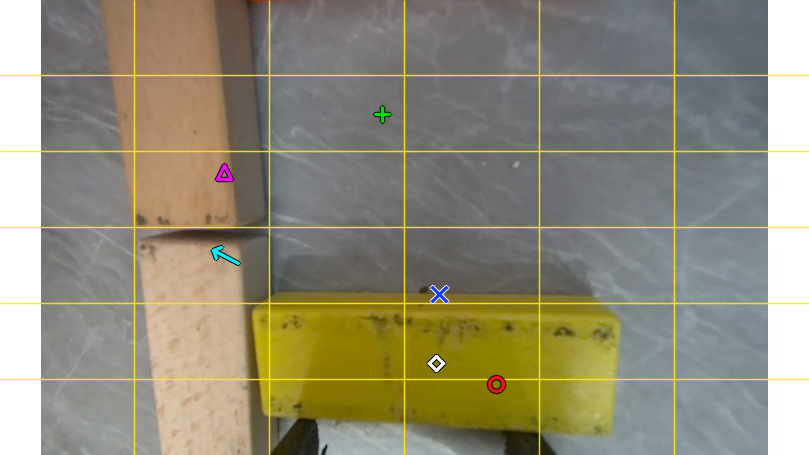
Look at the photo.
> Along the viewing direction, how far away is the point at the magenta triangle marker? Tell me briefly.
About 0.085 meters from the camera.
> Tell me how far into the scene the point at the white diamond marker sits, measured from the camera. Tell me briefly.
Roughly 0.078 meters.
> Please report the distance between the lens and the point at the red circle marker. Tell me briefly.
About 0.077 meters from the camera.
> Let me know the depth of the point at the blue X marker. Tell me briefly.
Maybe 0.092 meters.
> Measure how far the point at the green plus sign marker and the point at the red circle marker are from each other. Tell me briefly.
0.071 meters
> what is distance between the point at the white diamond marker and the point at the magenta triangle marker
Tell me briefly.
approx 0.069 meters
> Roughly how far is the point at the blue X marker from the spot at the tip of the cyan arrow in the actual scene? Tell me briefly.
Just about 0.061 meters.
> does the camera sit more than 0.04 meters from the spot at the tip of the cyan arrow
Yes
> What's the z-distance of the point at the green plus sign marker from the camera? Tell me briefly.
Approximately 0.091 meters.
